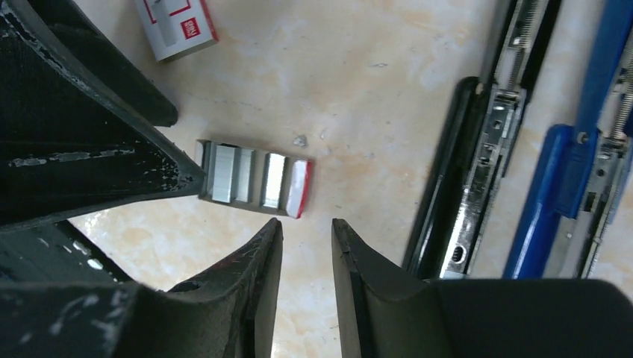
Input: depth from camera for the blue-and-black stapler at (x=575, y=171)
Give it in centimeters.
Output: 16 cm.
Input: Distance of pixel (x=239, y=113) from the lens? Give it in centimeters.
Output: 21 cm.
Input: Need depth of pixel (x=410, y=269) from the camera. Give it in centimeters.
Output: 20 cm.
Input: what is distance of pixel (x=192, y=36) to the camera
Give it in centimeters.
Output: 19 cm.
